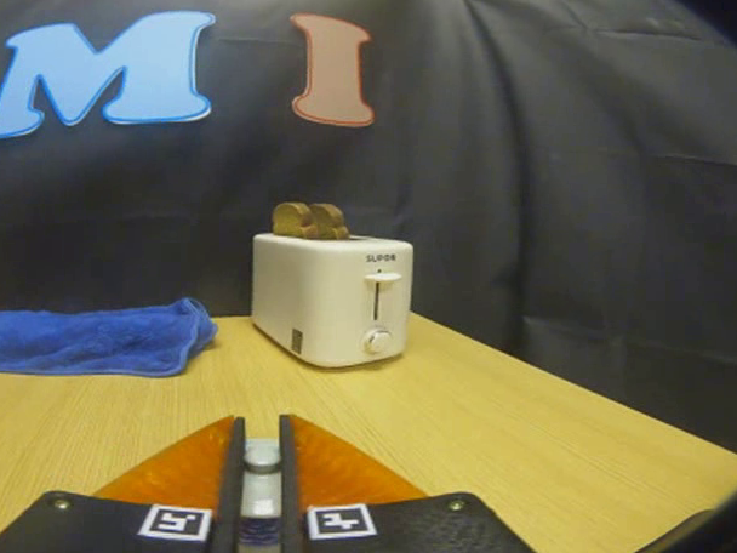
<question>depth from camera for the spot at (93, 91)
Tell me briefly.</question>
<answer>Depth: 509mm.</answer>
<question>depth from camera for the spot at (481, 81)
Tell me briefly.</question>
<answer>Depth: 779mm.</answer>
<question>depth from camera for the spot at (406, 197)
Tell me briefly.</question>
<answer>Depth: 700mm.</answer>
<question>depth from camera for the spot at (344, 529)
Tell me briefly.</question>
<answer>Depth: 66mm.</answer>
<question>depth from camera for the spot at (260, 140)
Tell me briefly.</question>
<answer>Depth: 618mm.</answer>
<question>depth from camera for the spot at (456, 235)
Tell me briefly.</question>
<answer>Depth: 718mm.</answer>
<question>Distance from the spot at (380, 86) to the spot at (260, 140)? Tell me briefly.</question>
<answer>Close to 291mm.</answer>
